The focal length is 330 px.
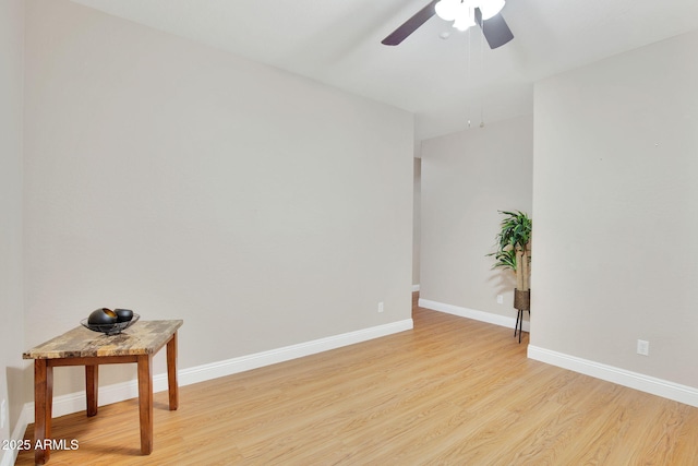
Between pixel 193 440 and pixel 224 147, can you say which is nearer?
pixel 193 440

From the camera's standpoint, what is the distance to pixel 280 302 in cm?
320

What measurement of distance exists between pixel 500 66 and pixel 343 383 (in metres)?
3.14

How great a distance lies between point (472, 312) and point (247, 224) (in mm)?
3498

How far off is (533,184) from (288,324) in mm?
2867

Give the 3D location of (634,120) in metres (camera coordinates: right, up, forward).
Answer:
(2.38, 0.94, 2.75)

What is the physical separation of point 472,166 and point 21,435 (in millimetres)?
5259

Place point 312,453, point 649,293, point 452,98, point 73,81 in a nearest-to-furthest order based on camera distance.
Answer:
point 312,453 → point 73,81 → point 649,293 → point 452,98

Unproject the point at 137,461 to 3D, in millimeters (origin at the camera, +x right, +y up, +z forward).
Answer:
(-1146, -1238, 1790)

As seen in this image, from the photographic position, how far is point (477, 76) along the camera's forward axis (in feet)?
10.6

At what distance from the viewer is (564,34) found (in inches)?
98.7

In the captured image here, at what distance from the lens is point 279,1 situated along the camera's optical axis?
7.23ft

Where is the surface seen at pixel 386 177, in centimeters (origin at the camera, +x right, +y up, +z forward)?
(46, 68, 404)

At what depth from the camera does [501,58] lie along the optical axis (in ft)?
9.47

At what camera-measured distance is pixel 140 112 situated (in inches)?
97.3

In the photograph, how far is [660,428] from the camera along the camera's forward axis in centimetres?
216

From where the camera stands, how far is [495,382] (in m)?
2.79

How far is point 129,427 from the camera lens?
6.89 ft

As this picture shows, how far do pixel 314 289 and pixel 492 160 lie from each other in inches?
123

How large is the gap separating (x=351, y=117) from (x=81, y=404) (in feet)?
11.2

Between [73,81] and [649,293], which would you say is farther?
[649,293]

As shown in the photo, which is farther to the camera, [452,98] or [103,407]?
[452,98]

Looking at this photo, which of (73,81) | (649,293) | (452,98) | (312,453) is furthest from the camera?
(452,98)
